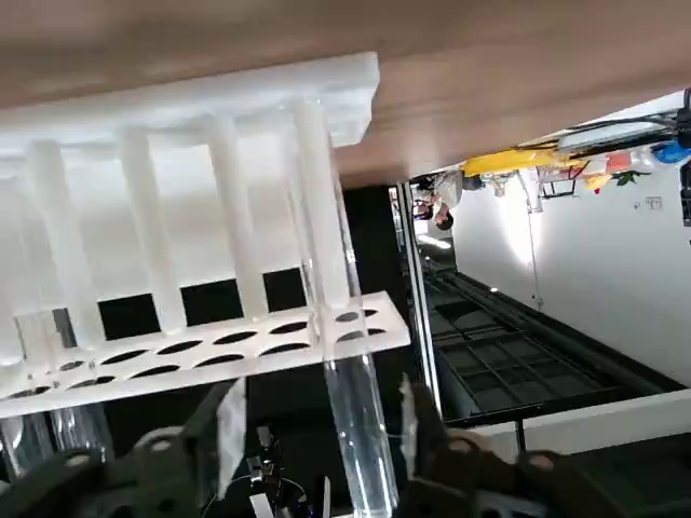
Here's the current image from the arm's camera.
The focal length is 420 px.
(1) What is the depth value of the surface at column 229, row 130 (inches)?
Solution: Looks like 5.4 inches.
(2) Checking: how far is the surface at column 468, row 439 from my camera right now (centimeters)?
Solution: Approximately 10.7 centimeters.
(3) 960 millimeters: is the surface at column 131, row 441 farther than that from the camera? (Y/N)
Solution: Y
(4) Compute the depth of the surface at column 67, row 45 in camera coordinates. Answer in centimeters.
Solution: The depth is 8.4 centimeters.
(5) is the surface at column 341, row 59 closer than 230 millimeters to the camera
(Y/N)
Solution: Y
